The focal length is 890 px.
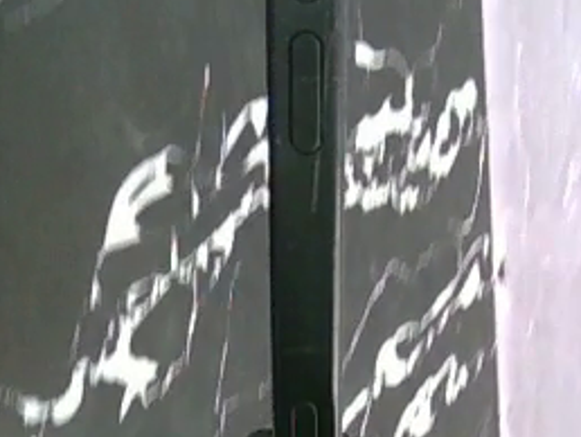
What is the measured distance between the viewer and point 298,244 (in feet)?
0.32

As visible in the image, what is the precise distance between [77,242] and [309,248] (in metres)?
0.10

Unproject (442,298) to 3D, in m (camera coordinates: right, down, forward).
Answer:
(0.061, 0.032, 0.353)

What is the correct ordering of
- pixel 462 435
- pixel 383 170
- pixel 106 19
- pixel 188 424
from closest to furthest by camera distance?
1. pixel 106 19
2. pixel 188 424
3. pixel 383 170
4. pixel 462 435

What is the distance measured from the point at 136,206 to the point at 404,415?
179 millimetres

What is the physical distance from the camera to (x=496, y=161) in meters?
0.38

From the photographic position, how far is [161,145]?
8.00 inches

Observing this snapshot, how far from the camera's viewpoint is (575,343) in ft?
1.32

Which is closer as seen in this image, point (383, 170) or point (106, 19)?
point (106, 19)

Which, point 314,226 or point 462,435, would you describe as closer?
point 314,226

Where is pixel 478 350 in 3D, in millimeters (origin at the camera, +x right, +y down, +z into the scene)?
(86, 60, 396)

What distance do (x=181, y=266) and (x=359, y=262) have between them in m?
0.09

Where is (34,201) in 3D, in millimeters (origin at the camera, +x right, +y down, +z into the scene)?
(-49, -3, 174)

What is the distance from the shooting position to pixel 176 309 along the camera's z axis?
21.4 centimetres

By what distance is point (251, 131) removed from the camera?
23.2 centimetres

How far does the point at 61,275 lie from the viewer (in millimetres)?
182

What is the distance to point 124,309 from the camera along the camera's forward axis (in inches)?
7.85

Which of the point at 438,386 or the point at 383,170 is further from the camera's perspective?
the point at 438,386

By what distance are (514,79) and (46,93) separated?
9.02 inches

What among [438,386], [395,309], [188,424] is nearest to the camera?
[188,424]

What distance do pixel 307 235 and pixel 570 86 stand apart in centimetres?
27.9

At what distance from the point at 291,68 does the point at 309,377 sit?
1.30 inches

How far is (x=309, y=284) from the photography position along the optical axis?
96 millimetres
